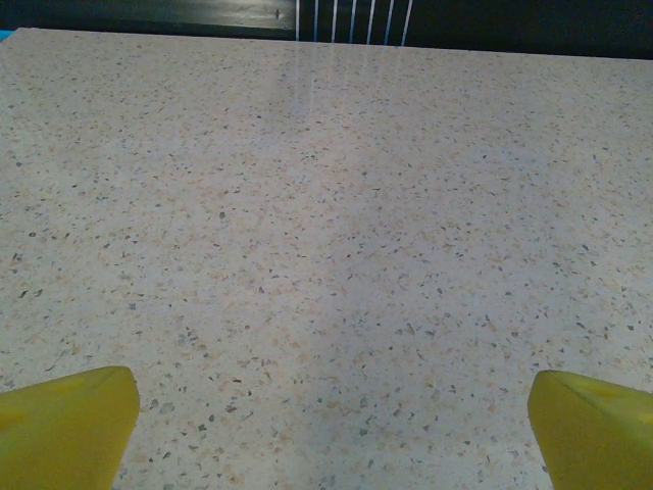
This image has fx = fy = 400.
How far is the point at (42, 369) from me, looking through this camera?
The distance between the lens and the point at (42, 369) is 16.4 centimeters.
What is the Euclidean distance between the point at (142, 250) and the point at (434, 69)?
The vector from the point at (142, 250) to the point at (434, 69) has a length of 30.7 centimeters.
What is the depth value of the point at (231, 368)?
The camera sees the point at (231, 368) at a depth of 17.0 centimeters.
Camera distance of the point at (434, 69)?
Along the camera's viewing axis, the point at (434, 69) is 37.2 centimeters out.
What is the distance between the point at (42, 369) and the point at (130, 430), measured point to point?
The distance separating the point at (42, 369) and the point at (130, 430) is roughly 10.3 centimeters.
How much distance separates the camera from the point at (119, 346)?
The depth of the point at (119, 346) is 17.3 centimeters.
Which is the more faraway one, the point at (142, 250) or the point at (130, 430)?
Measured from the camera, the farther of the point at (142, 250) and the point at (130, 430) is the point at (142, 250).
